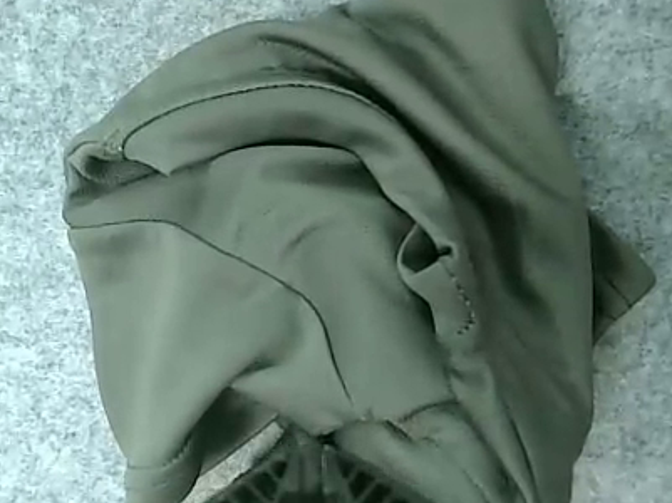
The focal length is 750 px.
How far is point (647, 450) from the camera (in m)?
0.251
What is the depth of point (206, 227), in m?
0.219
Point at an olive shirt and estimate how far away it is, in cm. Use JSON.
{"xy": [337, 237], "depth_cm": 20.4}
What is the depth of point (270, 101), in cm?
20.9
